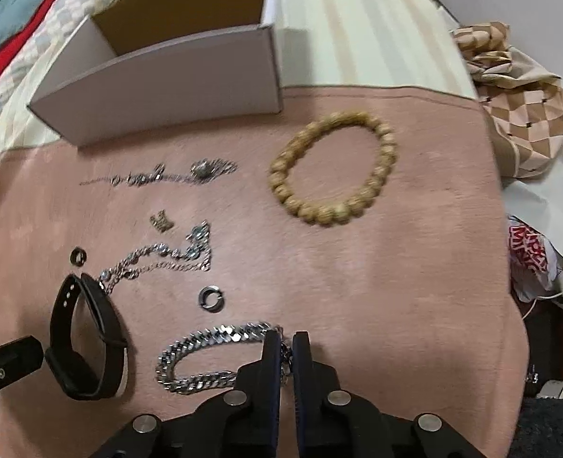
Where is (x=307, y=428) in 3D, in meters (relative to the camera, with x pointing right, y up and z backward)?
(0.007, -0.053, -0.064)

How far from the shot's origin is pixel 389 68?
196 mm

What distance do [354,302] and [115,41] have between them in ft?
1.033

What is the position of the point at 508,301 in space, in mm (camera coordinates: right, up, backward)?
(137, -39, -133)

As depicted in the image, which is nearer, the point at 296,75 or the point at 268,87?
the point at 268,87

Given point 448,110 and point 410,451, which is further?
point 448,110

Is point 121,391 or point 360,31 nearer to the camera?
point 121,391

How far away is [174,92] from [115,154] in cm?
7.1

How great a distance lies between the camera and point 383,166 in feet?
0.533

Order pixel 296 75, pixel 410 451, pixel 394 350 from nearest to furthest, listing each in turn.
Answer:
pixel 410 451 → pixel 394 350 → pixel 296 75

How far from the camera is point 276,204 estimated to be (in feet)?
0.538

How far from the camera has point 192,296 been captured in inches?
5.94

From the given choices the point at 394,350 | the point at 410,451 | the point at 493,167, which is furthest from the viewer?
the point at 493,167

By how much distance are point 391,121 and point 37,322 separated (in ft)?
0.960

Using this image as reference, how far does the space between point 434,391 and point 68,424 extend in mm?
238

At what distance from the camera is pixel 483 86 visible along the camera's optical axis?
1.661 ft

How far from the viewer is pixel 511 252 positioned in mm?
444

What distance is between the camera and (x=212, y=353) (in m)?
0.140

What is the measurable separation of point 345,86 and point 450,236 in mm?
126

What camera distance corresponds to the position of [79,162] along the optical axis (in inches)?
7.74

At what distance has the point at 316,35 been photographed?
216mm

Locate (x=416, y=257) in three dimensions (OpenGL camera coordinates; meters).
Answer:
(0.073, -0.014, -0.147)

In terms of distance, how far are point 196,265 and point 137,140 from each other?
0.113 metres
